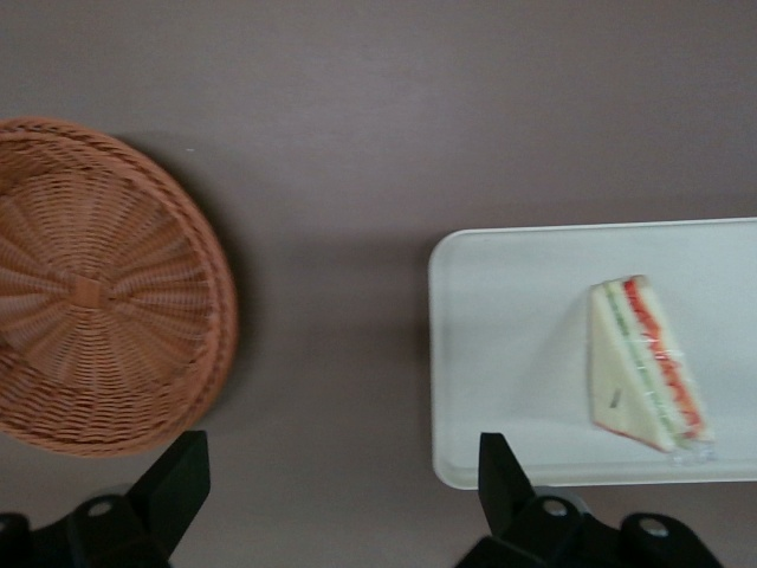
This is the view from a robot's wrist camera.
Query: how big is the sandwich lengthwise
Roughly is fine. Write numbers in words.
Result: Fourteen centimetres
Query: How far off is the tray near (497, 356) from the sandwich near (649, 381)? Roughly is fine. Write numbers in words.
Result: Thirteen centimetres
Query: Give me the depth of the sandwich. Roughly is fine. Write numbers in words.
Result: Thirty-six centimetres
